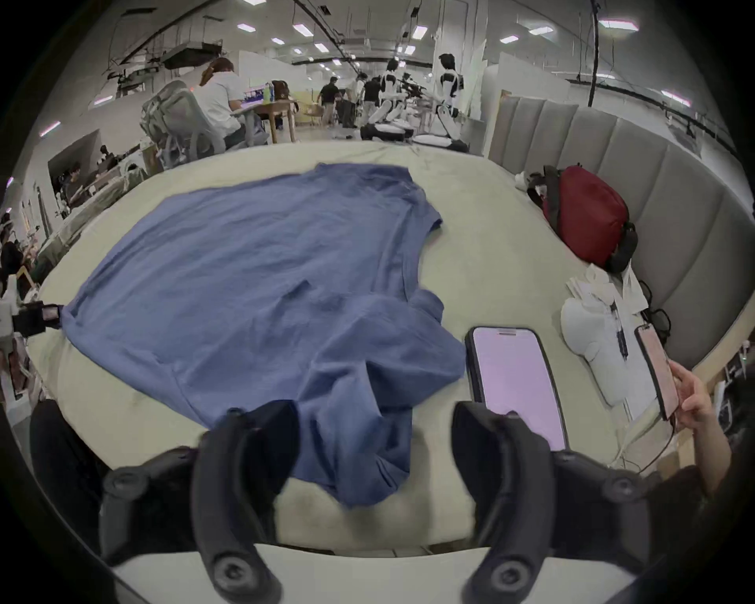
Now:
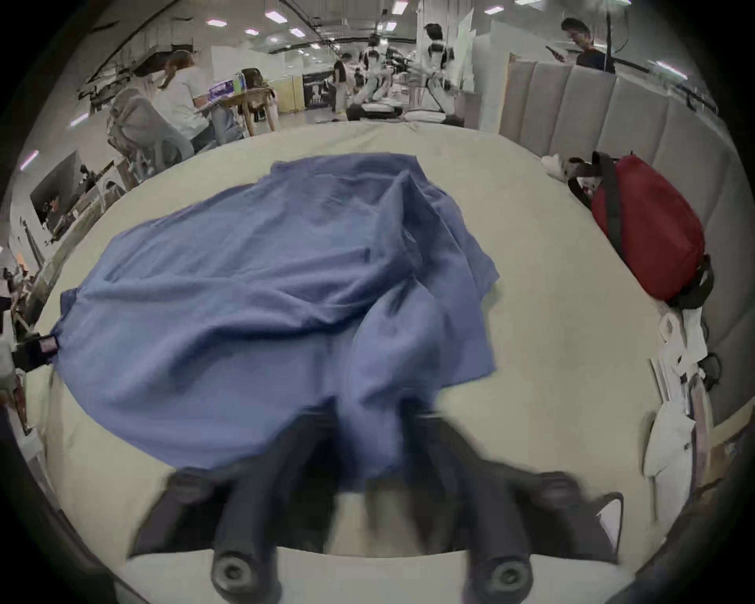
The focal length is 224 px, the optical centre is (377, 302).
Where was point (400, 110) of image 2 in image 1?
[411, 132]
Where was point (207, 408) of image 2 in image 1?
[282, 258]
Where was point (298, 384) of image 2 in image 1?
[337, 247]
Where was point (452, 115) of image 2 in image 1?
[457, 140]
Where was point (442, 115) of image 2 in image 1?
[448, 140]
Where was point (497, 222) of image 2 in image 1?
[453, 206]
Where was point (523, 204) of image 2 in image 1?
[478, 200]
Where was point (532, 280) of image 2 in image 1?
[465, 230]
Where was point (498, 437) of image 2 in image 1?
[432, 275]
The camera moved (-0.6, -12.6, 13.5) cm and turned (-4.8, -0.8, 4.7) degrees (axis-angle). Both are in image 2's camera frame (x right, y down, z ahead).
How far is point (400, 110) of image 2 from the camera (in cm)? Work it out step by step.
Match in image 1: (411, 132)
Lens distortion: too large to triangulate
Depth ≈ 255.6 cm
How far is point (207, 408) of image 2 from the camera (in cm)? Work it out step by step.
Match in image 1: (282, 258)
Lens distortion: too large to triangulate
Depth ≈ 10.1 cm
